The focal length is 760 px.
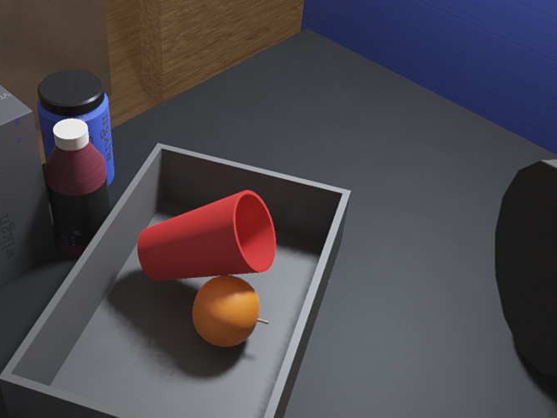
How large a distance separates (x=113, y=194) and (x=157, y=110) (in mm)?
160

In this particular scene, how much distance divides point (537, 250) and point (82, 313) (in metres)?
0.444

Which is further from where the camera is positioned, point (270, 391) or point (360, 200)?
point (360, 200)

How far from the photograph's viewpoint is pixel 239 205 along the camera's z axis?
2.247 ft

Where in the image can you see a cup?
[210, 240]

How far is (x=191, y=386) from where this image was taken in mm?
646

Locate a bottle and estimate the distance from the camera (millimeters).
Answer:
[76, 187], 686 millimeters

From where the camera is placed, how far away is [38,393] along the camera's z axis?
0.550m

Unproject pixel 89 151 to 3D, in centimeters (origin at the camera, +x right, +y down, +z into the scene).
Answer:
(-17.2, -5.2, 68.7)

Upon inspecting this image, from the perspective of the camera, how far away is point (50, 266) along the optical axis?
2.412 feet

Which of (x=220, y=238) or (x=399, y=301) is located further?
(x=399, y=301)

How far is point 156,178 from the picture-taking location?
771 mm

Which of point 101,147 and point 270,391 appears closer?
point 270,391

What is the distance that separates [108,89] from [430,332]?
190.9 centimetres

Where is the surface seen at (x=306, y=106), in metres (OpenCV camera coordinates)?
(0.035, -0.129, 0.965)

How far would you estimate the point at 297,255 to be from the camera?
770mm

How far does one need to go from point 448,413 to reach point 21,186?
0.417 m

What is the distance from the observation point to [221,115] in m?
0.938

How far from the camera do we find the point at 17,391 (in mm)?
557
